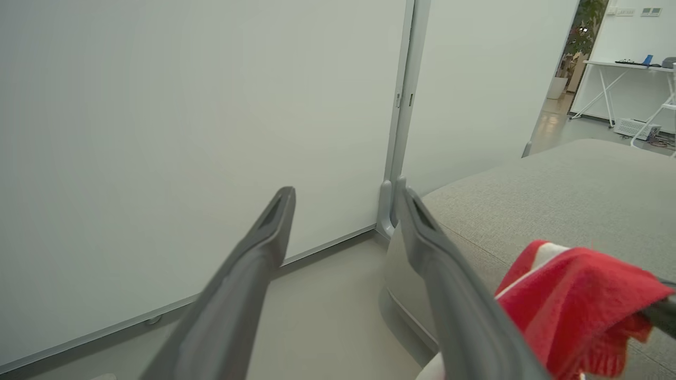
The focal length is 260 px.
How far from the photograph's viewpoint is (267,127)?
1.728ft

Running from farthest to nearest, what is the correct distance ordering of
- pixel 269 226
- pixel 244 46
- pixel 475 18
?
pixel 475 18
pixel 244 46
pixel 269 226

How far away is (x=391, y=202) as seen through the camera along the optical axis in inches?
33.40

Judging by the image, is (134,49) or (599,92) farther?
(599,92)

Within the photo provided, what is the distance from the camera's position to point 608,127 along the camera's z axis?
3.112m

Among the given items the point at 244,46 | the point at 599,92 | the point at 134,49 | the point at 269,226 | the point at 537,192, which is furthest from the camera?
the point at 599,92

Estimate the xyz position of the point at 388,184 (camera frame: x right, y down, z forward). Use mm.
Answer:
(154, 14, 805)

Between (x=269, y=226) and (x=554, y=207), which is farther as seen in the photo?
(x=554, y=207)

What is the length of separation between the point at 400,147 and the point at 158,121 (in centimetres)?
61.3

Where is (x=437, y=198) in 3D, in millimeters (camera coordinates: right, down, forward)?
(198, 38, 523)

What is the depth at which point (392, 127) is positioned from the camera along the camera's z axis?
736 mm

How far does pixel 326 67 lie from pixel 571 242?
0.536 meters

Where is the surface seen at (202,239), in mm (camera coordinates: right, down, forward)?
(-294, 127, 541)

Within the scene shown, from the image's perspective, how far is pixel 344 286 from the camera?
71.8cm

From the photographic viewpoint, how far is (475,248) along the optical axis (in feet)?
1.349

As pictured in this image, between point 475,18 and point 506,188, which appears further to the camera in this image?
point 475,18

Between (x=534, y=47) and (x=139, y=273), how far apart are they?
1.444 metres

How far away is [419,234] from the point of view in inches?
3.12

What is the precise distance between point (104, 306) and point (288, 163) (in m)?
0.464

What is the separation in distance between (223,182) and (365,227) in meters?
0.483

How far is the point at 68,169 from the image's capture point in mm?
371

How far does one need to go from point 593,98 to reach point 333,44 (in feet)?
14.059

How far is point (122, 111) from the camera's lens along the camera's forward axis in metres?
0.382
